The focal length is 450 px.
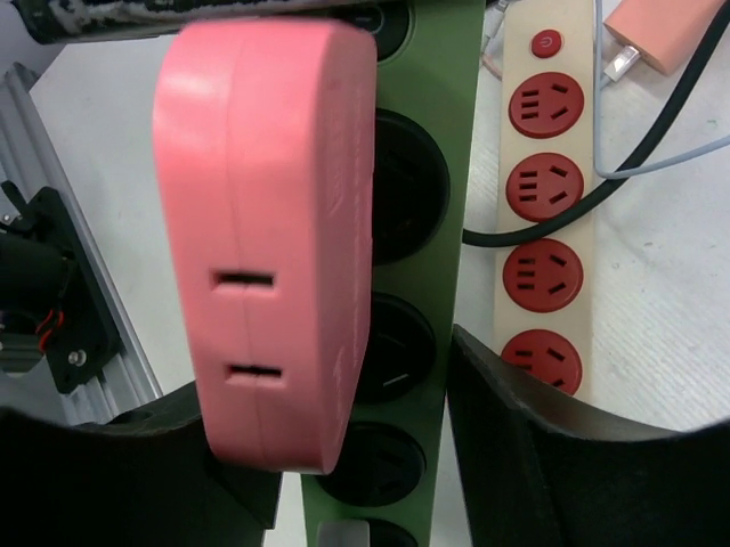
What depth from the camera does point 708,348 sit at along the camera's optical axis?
0.21m

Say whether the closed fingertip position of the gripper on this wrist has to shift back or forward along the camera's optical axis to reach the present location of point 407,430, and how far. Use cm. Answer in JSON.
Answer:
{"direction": "back", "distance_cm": 2.0}

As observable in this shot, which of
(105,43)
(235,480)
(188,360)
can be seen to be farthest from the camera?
(105,43)

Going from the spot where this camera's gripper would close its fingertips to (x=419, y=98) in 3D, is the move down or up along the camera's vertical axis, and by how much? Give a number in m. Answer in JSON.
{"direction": "up", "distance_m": 0.057}

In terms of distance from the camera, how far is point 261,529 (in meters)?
0.10

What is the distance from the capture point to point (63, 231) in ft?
1.32

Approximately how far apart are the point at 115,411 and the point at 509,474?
37.0 centimetres

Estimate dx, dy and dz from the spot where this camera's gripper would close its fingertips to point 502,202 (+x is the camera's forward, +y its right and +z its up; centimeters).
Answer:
(8.1, 6.7, 5.8)

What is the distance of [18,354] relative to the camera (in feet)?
1.32

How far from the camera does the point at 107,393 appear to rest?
358mm

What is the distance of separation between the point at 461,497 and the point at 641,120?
0.754 ft

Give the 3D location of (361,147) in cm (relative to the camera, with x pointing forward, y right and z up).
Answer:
(7.6, -0.2, 2.2)

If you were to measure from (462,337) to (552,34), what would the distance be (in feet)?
0.63

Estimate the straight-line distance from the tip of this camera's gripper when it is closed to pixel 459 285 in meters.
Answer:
0.12

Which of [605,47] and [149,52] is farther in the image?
[149,52]

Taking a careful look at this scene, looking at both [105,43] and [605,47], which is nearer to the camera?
[605,47]

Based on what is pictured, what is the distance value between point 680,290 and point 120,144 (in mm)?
453

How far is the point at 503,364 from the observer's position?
106 mm

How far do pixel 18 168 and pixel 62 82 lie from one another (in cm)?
10.2

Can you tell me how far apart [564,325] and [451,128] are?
143 mm

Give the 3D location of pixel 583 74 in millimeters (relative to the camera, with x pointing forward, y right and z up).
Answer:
(225, 106, 104)

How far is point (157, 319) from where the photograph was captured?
0.35 meters

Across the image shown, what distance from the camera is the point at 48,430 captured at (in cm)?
3.7

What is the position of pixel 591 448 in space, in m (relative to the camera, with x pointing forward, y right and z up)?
(0.044, 0.022, -0.017)

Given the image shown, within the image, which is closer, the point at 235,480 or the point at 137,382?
the point at 235,480

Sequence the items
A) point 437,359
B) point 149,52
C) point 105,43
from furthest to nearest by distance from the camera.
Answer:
1. point 105,43
2. point 149,52
3. point 437,359

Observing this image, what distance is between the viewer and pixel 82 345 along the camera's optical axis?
0.36m
